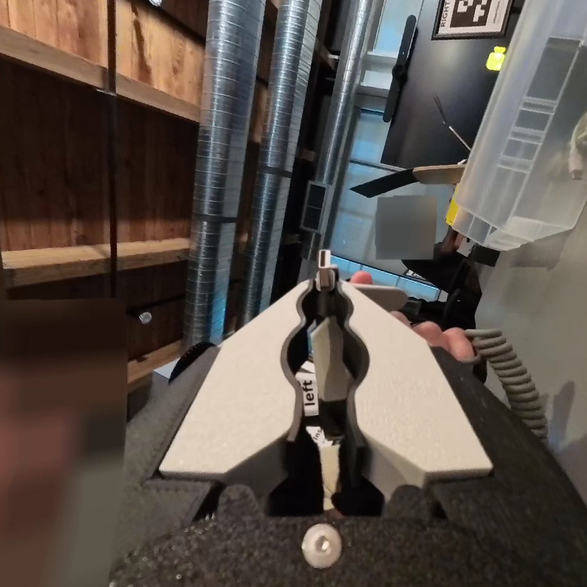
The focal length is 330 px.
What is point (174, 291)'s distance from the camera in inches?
151.69

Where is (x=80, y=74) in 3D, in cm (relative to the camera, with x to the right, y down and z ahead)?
(-126.7, -130.6, 229.0)

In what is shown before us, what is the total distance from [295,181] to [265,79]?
1273mm

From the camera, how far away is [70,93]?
2548 millimetres

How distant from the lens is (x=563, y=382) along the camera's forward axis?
18.2 cm

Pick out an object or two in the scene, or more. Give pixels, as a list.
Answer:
- clear plastic box (554, 93)

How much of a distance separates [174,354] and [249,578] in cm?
413.8

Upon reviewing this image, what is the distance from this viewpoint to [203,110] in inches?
118.21

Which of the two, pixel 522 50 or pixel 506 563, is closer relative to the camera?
pixel 506 563

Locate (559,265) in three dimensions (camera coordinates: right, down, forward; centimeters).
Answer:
(23.4, -2.3, 27.0)

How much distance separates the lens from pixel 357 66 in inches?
174.46

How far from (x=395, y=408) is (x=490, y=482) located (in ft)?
0.075

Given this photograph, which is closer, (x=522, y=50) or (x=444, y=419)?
(x=444, y=419)

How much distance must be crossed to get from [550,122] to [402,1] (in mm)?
5929

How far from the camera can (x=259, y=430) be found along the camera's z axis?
0.230ft

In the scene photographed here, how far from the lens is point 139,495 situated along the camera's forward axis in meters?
0.061

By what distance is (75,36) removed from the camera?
248.6 centimetres
